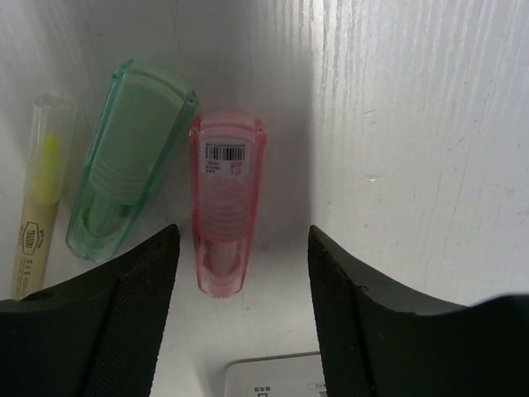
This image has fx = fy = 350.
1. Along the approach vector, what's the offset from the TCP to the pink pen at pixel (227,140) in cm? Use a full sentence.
Along the gripper's pointing direction, the pink pen at pixel (227,140) lies ahead of the fingertips by 0.6cm.
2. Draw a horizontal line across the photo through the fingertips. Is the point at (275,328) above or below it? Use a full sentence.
In the photo, the point at (275,328) is below the fingertips.
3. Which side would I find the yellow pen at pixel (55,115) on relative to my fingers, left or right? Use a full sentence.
The yellow pen at pixel (55,115) lies to the gripper's left.
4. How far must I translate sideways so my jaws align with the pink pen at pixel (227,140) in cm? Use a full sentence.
The lateral move that lines the hand up with the pink pen at pixel (227,140) is 0.3cm left.
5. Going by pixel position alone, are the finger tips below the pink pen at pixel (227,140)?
Yes.
